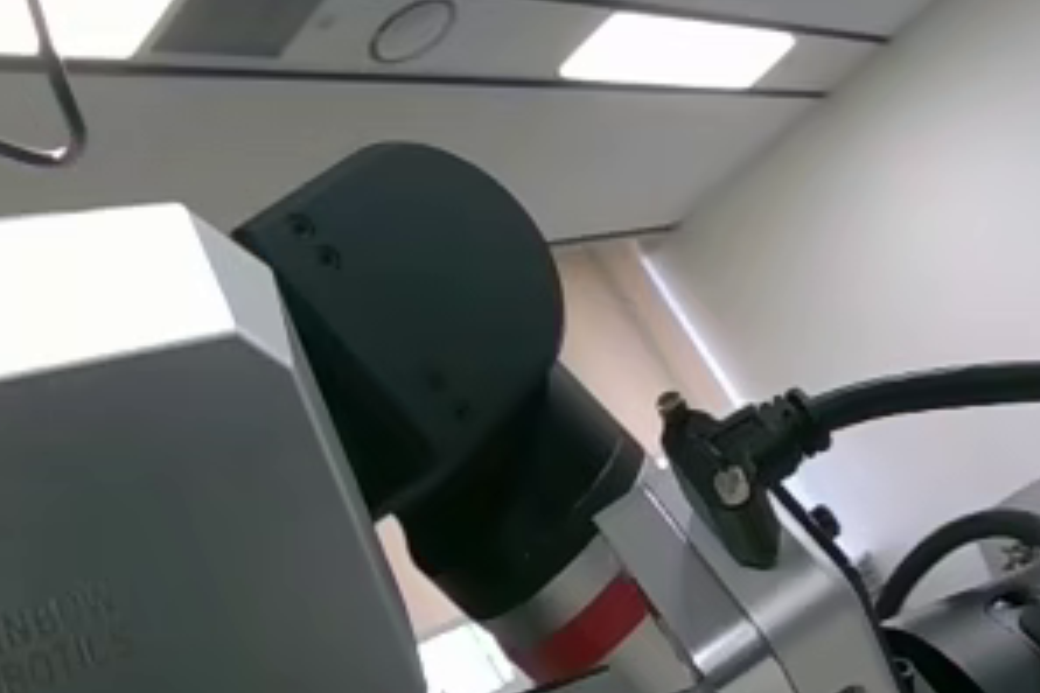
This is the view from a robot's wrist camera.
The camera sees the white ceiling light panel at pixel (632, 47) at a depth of 4162 millimeters.
